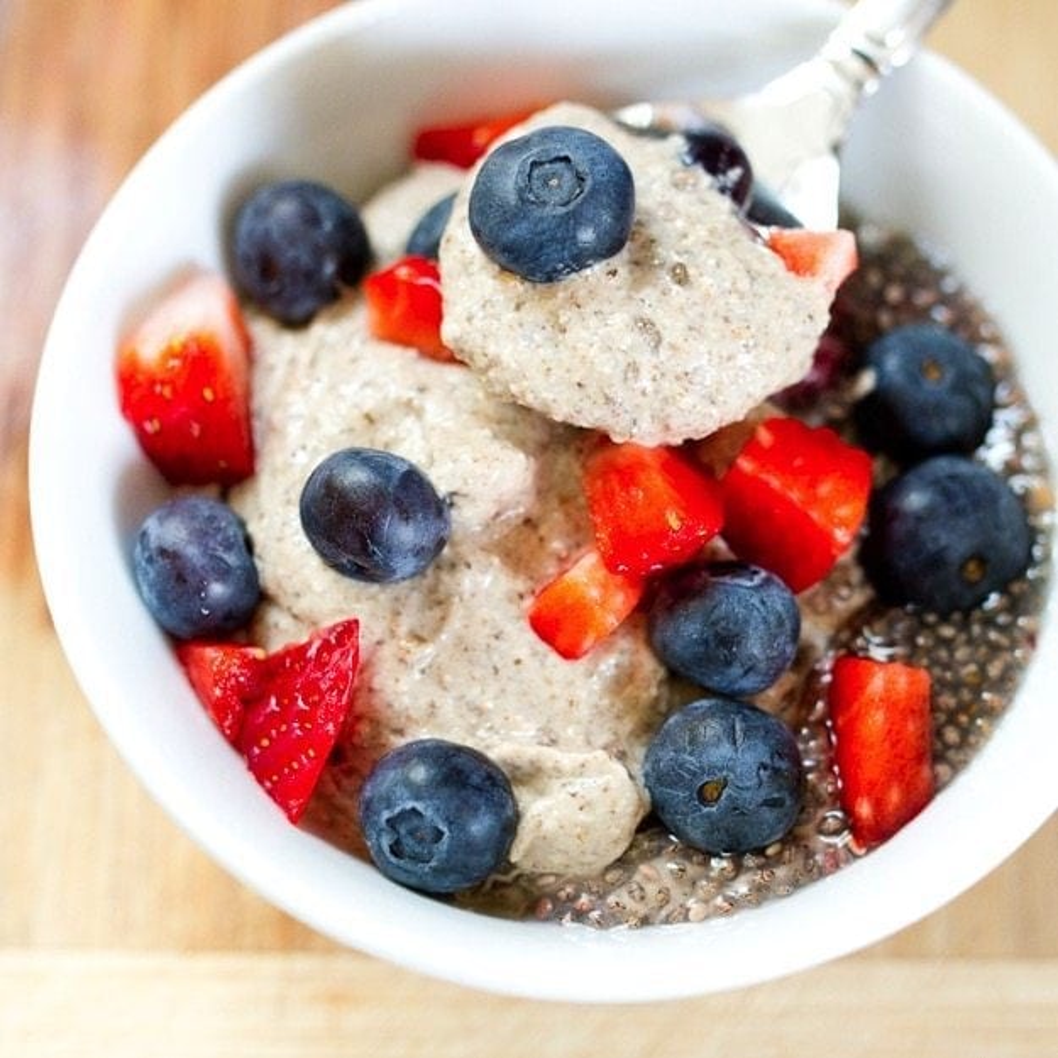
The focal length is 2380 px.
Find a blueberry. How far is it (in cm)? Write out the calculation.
Pixel: (945, 535)
Opposite edges: (862, 557), (1024, 513)
Apparent size = √((1024 - 862)² + (557 - 513)²) = 168 px
Real size ≈ 1.6 cm
Distance = focal length · real size / apparent size = 2380 · 1.6 / 168 = 22.7 cm
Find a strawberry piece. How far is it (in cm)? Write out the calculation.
Pixel: (190, 385)
Opposite edges: (185, 280), (197, 483)
Apparent size = √((197 - 185)² + (483 - 280)²) = 203 px
Real size ≈ 2.0 cm
Distance = focal length · real size / apparent size = 2380 · 2.0 / 203 = 23.4 cm
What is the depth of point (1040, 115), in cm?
26.9
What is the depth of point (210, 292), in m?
0.235
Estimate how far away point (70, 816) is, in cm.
24.0
